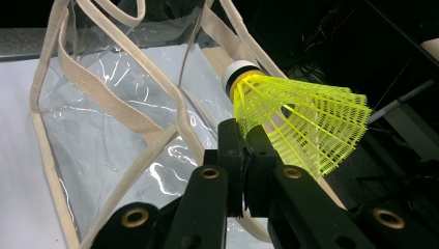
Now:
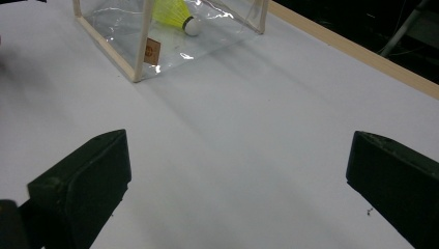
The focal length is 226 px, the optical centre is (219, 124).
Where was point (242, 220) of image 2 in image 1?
out of view
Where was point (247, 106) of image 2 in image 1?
out of view
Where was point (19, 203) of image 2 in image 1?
out of view
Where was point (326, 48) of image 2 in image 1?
hidden
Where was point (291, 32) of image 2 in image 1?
hidden
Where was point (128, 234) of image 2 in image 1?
out of view
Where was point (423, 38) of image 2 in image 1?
[396, 127]
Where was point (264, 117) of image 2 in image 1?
out of view
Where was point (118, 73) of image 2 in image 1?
[58, 233]
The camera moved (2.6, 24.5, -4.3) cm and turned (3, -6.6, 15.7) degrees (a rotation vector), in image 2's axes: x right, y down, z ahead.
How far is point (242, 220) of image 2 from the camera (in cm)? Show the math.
Match in image 1: out of view, so can't triangulate
Estimated depth ~ 19.7 cm
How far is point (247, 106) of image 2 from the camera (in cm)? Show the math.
Match in image 1: out of view, so can't triangulate
Estimated depth ~ 28.5 cm
